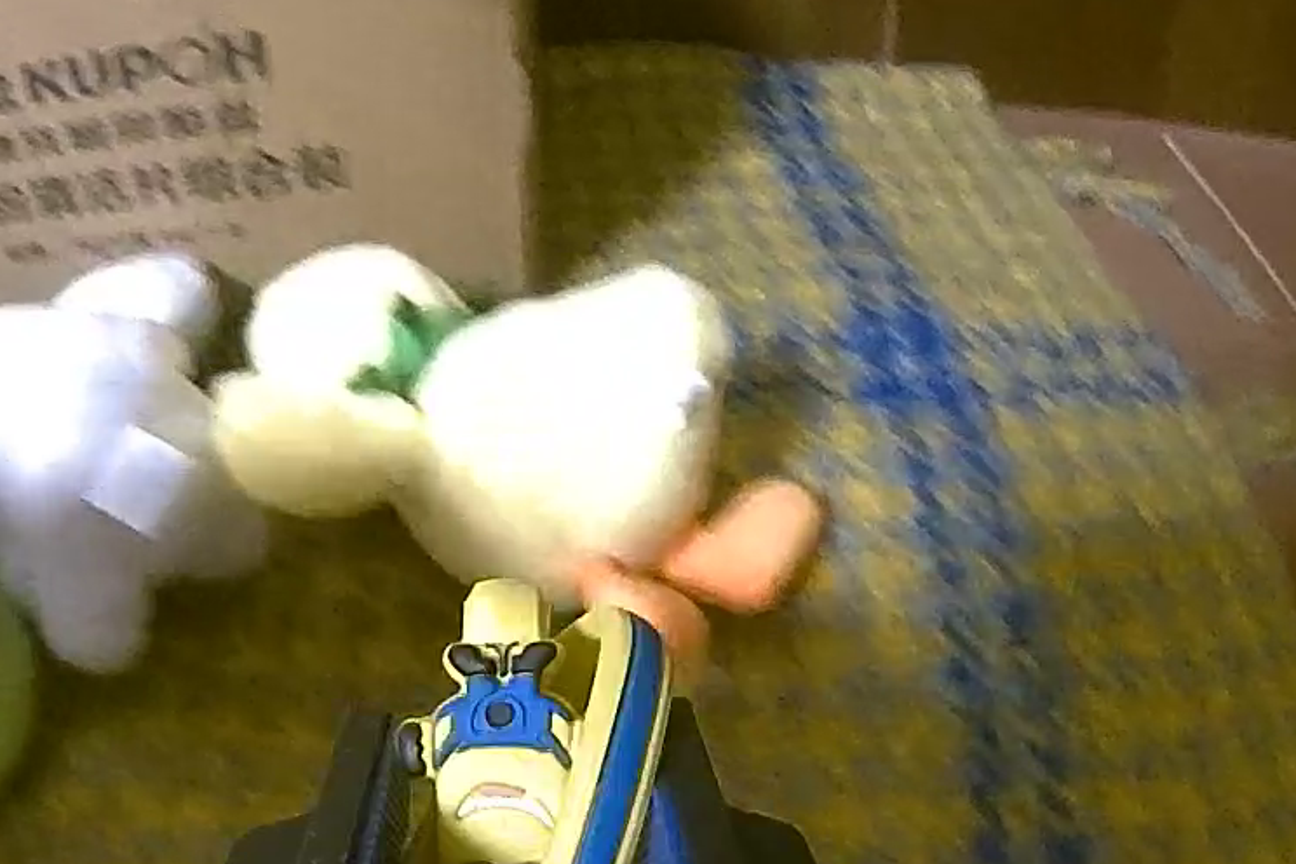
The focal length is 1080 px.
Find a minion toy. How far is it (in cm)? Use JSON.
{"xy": [542, 753], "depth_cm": 10.8}
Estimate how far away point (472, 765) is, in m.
0.11
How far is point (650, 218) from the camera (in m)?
0.34
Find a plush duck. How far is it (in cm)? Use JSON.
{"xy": [542, 438], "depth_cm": 19.6}
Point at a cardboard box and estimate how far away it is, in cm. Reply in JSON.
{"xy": [213, 6], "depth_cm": 23.3}
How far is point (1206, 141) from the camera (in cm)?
40.5
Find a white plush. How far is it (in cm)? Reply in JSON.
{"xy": [39, 446], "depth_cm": 20.4}
